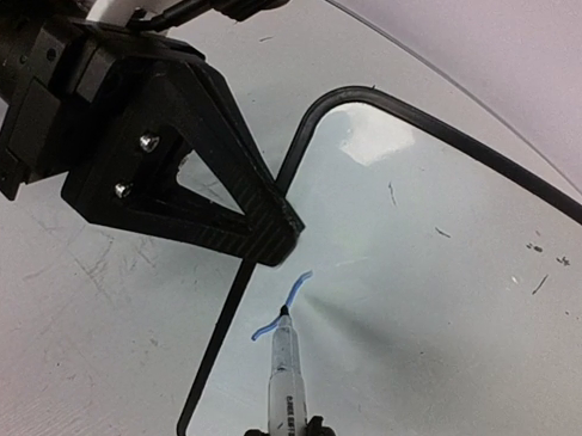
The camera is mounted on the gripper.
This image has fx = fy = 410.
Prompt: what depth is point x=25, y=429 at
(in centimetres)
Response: 20.8

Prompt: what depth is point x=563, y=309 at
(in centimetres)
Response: 11.1

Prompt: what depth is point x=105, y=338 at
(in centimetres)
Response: 25.9

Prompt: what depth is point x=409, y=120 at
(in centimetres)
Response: 11.2

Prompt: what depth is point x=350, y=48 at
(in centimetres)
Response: 55.3

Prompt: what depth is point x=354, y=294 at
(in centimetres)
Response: 13.7

